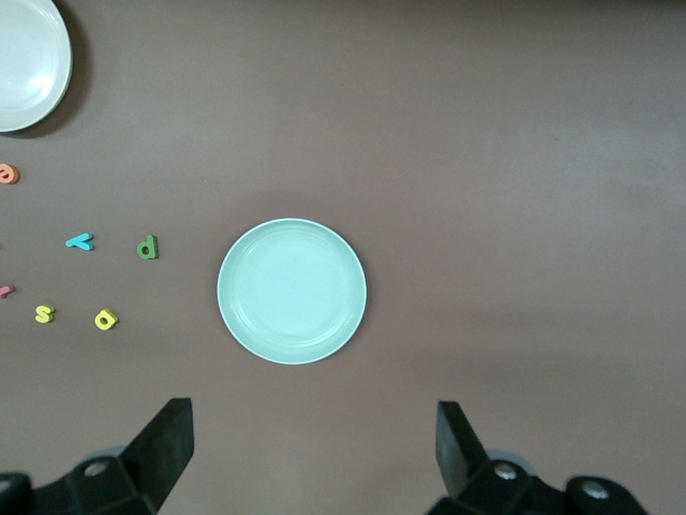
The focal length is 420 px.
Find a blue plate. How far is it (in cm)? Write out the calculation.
Position in the image: (292, 287)
Opposite edges: (218, 291), (366, 291)
Size in the image = 366 − 218 = 148 px
Real size ≈ 19.8 cm
Distance = focal length × real size / size in the image = 420 × 19.8 / 148 = 56.2 cm
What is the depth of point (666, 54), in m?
0.53
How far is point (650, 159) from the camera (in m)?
0.55
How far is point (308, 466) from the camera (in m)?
0.61
